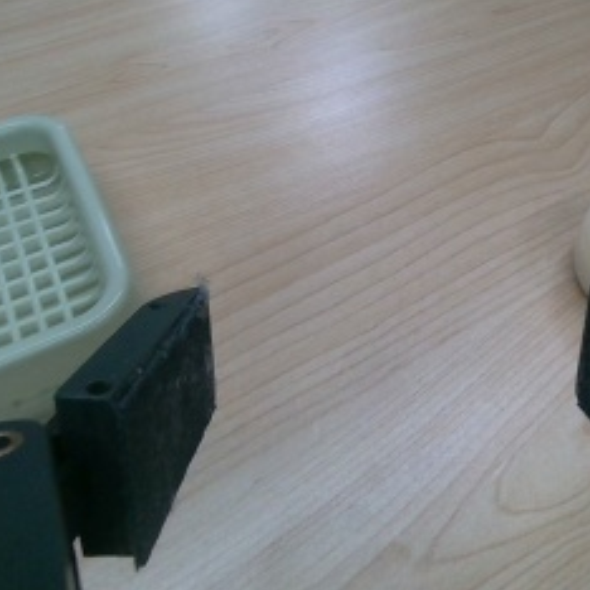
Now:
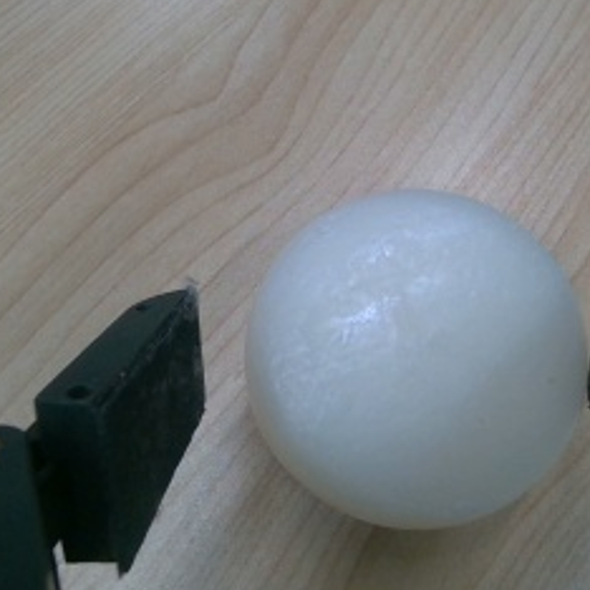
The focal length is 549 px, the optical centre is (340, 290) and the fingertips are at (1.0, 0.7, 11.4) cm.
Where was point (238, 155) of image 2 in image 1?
[549, 165]
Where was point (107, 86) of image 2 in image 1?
[475, 119]
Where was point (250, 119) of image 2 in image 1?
[557, 152]
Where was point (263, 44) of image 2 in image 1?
[565, 121]
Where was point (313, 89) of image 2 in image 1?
out of view
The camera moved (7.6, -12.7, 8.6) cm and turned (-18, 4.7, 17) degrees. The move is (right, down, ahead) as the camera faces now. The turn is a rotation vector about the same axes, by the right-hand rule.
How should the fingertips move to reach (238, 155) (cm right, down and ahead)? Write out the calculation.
In image 1: (549, 165)
Lens distortion: small
Corrected for the turn = (549, 165) rotated by (18, -4.7, -17) degrees = (448, -89)
Disparity in y = -89 - 155 = -244 px
Pixels from centre = -89 - 290 = -379 px
Depth = (focal length * move down - pixels from centre * move ahead) / disparity = (549 * (-12.7) - (-379) * 8.6) / (-244) = (-6972.3 - (-3259.4)) / (-244) = -3712.9 / (-244) = 15.2 cm
Right of the camera = (x - centre x) * depth / focal length = (238 - 340) * 15.2 / 549 = -2.8 cm
Down from the camera = (y - centre y) * depth / focal length = (155 - 290) * 15.2 / 549 = -3.7 cm
Offset = (right, down, depth) - fingertips = (-2.8, -3.7, 15.2) - (1.0, 0.7, 11.4) = (-3.8, -4.4, 3.8) cm
Between the fingers? no
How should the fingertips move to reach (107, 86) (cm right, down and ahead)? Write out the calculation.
In image 1: (475, 119)
Lens distortion: small
Corrected for the turn = (475, 119) rotated by (18, -4.7, -17) degrees = (355, -125)
Disparity in x = 355 - 107 = 248 px
Pixels from centre = 355 - 340 = 15 px
Depth = (focal length * move right - pixels from centre * move ahead) / disparity = (549 * 7.6 - 15 * 8.6) / 248 = (4172.4 - 129) / 248 = 4043.4 / 248 = 16.3 cm
Right of the camera = (x - centre x) * depth / focal length = (107 - 340) * 16.3 / 549 = -6.9 cm
Down from the camera = (y - centre y) * depth / focal length = (86 - 290) * 16.3 / 549 = -6.1 cm
Offset = (right, down, depth) - fingertips = (-6.9, -6.1, 16.3) - (1.0, 0.7, 11.4) = (-7.9, -6.8, 4.9) cm
Between the fingers? no
